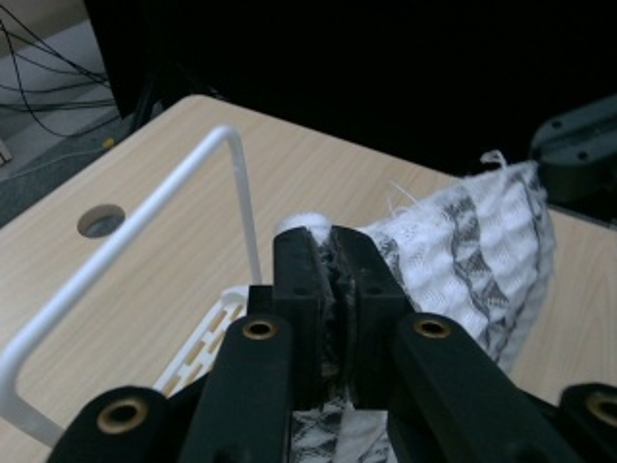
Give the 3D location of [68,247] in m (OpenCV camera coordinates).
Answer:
(-0.238, 0.016, 0.398)

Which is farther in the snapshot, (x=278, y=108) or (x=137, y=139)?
(x=278, y=108)

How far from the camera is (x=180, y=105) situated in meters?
0.569

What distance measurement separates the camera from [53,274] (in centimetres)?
37.6

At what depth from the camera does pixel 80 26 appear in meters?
2.111

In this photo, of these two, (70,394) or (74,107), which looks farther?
(74,107)

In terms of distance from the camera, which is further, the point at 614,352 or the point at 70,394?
the point at 614,352

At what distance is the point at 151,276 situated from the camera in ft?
1.234

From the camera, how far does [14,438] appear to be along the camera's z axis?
0.924 ft

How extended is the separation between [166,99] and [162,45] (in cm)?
19.7

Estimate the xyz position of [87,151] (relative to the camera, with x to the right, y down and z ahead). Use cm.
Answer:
(-82.4, -29.9, 150.4)

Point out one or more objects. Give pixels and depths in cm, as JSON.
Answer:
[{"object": "cloth", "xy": [484, 255], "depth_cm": 11.8}]

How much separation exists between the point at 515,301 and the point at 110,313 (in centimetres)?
33.1

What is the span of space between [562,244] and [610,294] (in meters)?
0.059

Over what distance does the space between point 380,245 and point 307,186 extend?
14.05 inches

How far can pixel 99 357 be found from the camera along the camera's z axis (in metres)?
0.323

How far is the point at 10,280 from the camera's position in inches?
14.60

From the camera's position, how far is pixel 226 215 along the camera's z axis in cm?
43.0
